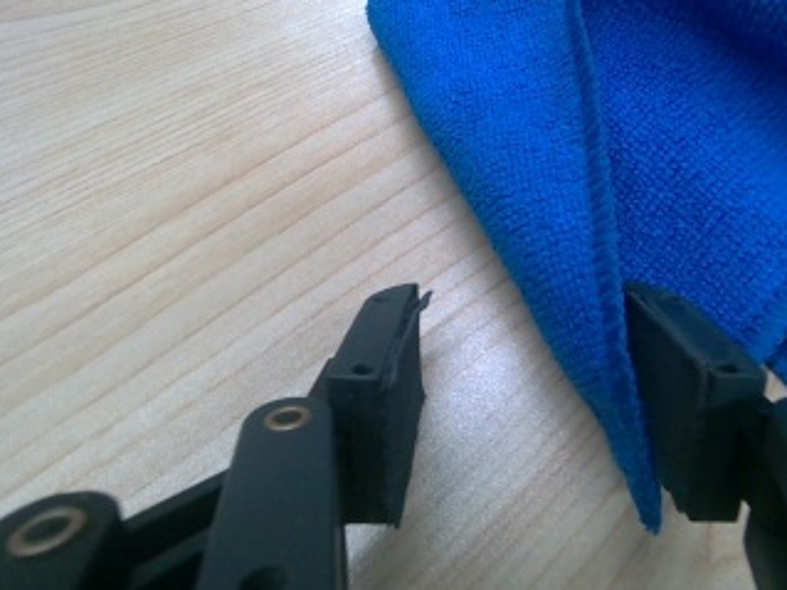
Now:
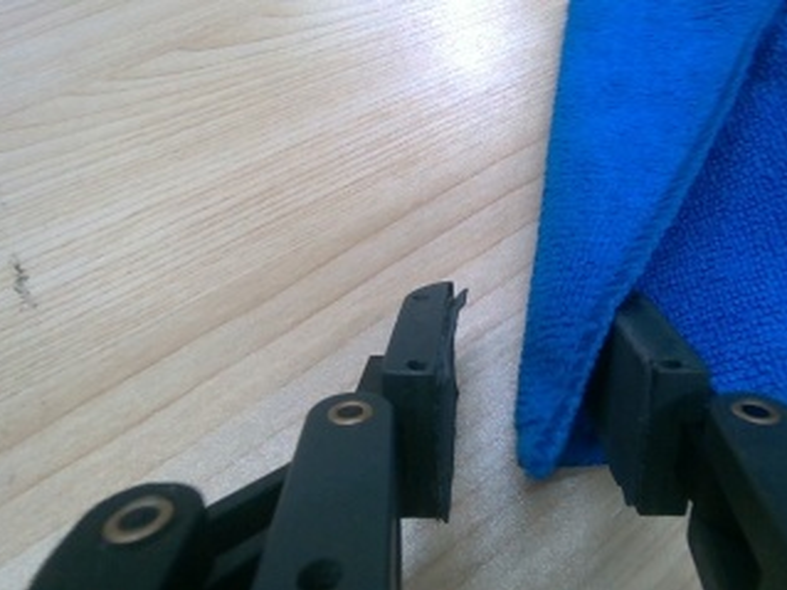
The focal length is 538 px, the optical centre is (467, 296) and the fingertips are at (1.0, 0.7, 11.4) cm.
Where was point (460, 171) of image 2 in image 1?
[276, 143]
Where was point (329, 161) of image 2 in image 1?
[139, 139]
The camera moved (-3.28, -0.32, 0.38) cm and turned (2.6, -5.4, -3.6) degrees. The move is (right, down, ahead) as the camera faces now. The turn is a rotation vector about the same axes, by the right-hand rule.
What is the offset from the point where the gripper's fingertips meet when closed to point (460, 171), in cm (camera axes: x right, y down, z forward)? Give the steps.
In image 1: (276, 143)
Lens distortion: small
With the camera's turn undone = (276, 143) rotated by (-2.6, 5.4, 3.6) degrees = (342, 163)
Shift in x = 342 − 460 = -118 px
Pixels from centre = 342 − 467 = -125 px
Depth = (focal length × move right − pixels from centre × move ahead) ÷ shift = (538 × (-3.28) − (-125) × 0.38) ÷ (-118) = (-1764.64 − (-47.5)) ÷ (-118) = -1717.14 ÷ (-118) = 14.6 cm
Right of the camera = (x − centre x) × depth ÷ focal length = (460 − 467) × 14.6 ÷ 538 = -0.2 cm
Down from the camera = (y − centre y) × depth ÷ focal length = (171 − 296) × 14.6 ÷ 538 = -3.4 cm
Offset = (right, down, depth) − fingertips = (-0.2, -3.4, 14.6) − (1.0, 0.7, 11.4) = (-1.2, -4.1, 3.2) cm
Between the fingers? no
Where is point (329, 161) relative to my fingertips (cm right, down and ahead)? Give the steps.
In image 1: (139, 139)
Lens distortion: small
With the camera's turn undone = (139, 139) rotated by (-2.6, 5.4, 3.6) degrees = (217, 155)
Shift in x = 217 − 329 = -112 px
Pixels from centre = 217 − 467 = -250 px
Depth = (focal length × move right − pixels from centre × move ahead) ÷ shift = (538 × (-3.28) − (-250) × 0.38) ÷ (-112) = (-1764.64 − (-95)) ÷ (-112) = -1669.64 ÷ (-112) = 14.9 cm
Right of the camera = (x − centre x) × depth ÷ focal length = (329 − 467) × 14.9 ÷ 538 = -3.8 cm
Down from the camera = (y − centre y) × depth ÷ focal length = (161 − 296) × 14.9 ÷ 538 = -3.7 cm
Offset = (right, down, depth) − fingertips = (-3.8, -3.7, 14.9) − (1.0, 0.7, 11.4) = (-4.8, -4.4, 3.5) cm
Between the fingers? no
